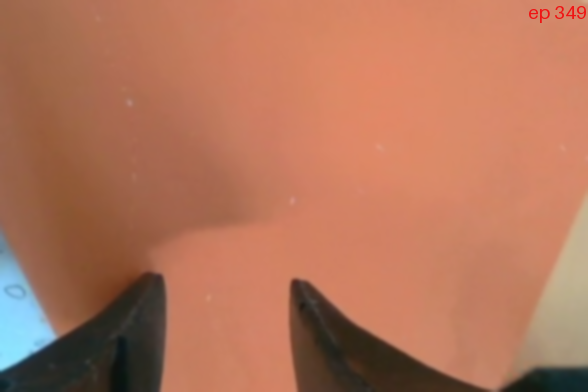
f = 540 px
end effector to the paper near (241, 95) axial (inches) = 2.4
